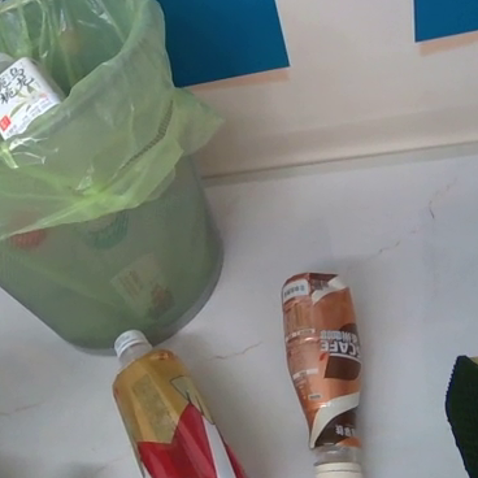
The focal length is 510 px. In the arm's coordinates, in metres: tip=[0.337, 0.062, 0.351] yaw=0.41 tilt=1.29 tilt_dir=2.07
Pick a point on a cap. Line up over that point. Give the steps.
Cap: at (334, 477)
Where the gripper would land: below the picture
Error right in the picture ≈ 0.002 m
Error up in the picture ≈ 0.077 m
Picture right, in the arm's axes = (cos(yaw), sin(yaw)) = (cos(0.41), sin(0.41)) = (0.917, 0.399)
Picture up, in the arm's axes = (-sin(yaw), cos(yaw)) = (-0.399, 0.917)
Move = error right × picture right + error up × picture up = 0.002 × (0.917, 0.399) + 0.077 × (-0.399, 0.917) = (-0.029, 0.071) m
Target = tip + move = (0.337, 0.062) + (-0.029, 0.071) = (0.308, 0.133) m
Distance to move = √((-0.029)² + 0.071²) = 0.077 m
Lined up already (within 0.02 m)? 0.077 ≥ 0.02, so no
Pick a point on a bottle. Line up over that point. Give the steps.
Bottle: at (190, 469)
Where the gripper would land: below the picture
Error right in the picture ≈ -0.092 m
Error up in the picture ≈ 0.079 m
Picture right, in the arm's axes = (cos(yaw), sin(yaw)) = (cos(0.41), sin(0.41)) = (0.917, 0.399)
Picture up, in the arm's axes = (-sin(yaw), cos(yaw)) = (-0.399, 0.917)
Move = error right × picture right + error up × picture up = -0.092 × (0.917, 0.399) + 0.079 × (-0.399, 0.917) = (-0.116, 0.036) m
Target = tip + move = (0.337, 0.062) + (-0.116, 0.036) = (0.221, 0.098) m
Distance to move = √((-0.116)² + 0.036²) = 0.121 m
Lined up already (within 0.02 m)? 0.121 ≥ 0.02, so no
